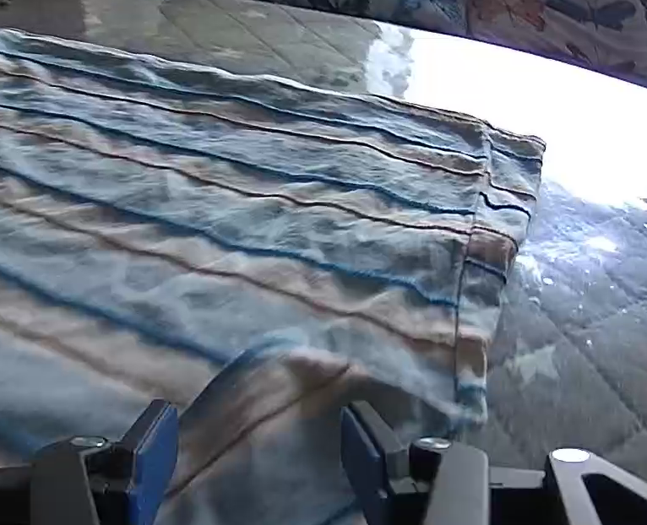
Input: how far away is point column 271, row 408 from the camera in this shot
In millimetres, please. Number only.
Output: 183
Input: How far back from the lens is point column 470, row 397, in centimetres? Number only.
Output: 20.4
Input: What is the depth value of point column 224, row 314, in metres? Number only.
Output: 0.231
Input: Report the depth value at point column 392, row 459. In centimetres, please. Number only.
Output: 10.2
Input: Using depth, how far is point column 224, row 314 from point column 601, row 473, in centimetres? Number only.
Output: 16.8
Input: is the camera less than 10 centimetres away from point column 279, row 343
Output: No.
